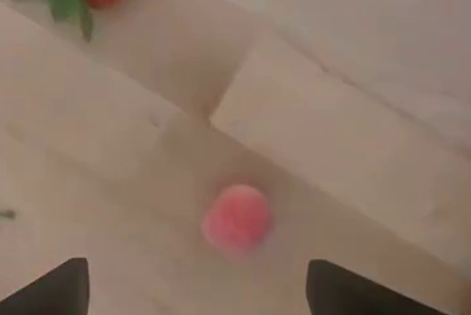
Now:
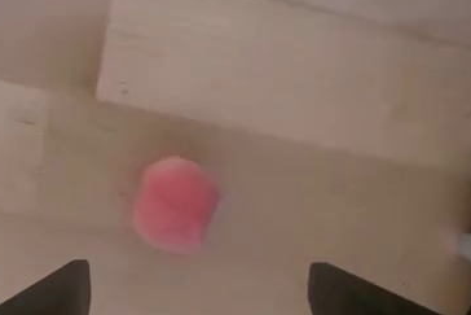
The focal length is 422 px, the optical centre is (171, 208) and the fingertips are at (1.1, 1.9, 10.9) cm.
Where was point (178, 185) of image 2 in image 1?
[245, 207]
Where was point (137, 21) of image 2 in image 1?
[260, 77]
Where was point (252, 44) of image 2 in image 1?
[341, 124]
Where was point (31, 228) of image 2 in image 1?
[122, 199]
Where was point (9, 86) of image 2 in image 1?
[150, 93]
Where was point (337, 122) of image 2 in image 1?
[385, 203]
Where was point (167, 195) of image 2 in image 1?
[234, 211]
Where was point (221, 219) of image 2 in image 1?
[268, 244]
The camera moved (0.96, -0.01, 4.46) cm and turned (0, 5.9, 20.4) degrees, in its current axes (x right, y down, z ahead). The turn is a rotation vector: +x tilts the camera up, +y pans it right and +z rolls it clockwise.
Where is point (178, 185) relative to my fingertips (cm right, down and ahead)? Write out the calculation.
In image 1: (245, 207)
Lens distortion: small
Corrected for the turn = (245, 207) rotated by (0, -5.9, -20.4) degrees = (197, 189)
Disparity in x = 197 - 178 = 19 px
Pixels from centre = 197 - 171 = 26 px
Depth = (focal length * move right - pixels from centre * move ahead) / disparity = (422 * 0.96 - 26 * 4.46) / 19 = (405.12 - 115.96) / 19 = 289.16 / 19 = 15.2 cm
Right of the camera = (x - centre x) * depth / focal length = (178 - 171) * 15.2 / 422 = 0.3 cm
Down from the camera = (y - centre y) * depth / focal length = (185 - 208) * 15.2 / 422 = -0.8 cm
From the fingertips = (right, down, depth) - fingertips = (0.3, -0.8, 15.2) - (1.1, 1.9, 10.9) = (-0.8, -2.7, 4.3) cm
Between the fingers? no
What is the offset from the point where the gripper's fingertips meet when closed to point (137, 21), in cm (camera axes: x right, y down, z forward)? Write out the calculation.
In image 1: (260, 77)
Lens distortion: small
Corrected for the turn = (260, 77) rotated by (0, -5.9, -20.4) degrees = (166, 63)
Disparity in y = 63 - 21 = 42 px
Pixels from centre = 63 - 208 = -145 px
Depth = (focal length * move down - pixels from centre * move ahead) / disparity = (422 * (-0.01) - (-145) * 4.46) / 42 = (-4.22 - (-646.7)) / 42 = 642.48 / 42 = 15.3 cm
Right of the camera = (x - centre x) * depth / focal length = (137 - 171) * 15.3 / 422 = -1.2 cm
Down from the camera = (y - centre y) * depth / focal length = (21 - 208) * 15.3 / 422 = -6.8 cm
From the fingertips = (right, down, depth) - fingertips = (-1.2, -6.8, 15.3) - (1.1, 1.9, 10.9) = (-2.3, -8.7, 4.4) cm
Between the fingers? no
